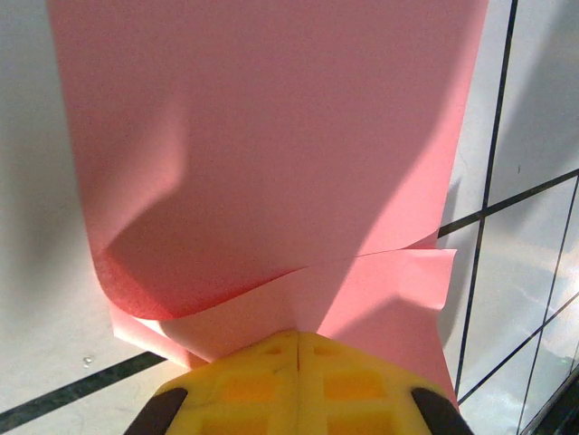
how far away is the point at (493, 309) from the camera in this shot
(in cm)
17.0 centimetres, roughly.

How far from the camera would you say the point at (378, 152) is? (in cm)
Its depth is about 9.4 centimetres.

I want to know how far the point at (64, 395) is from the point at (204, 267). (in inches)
About 1.3 inches.

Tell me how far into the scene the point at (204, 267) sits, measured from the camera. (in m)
Approximately 0.073 metres.

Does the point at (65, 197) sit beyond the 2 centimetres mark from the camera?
Yes.

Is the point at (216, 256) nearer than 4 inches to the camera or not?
Yes.

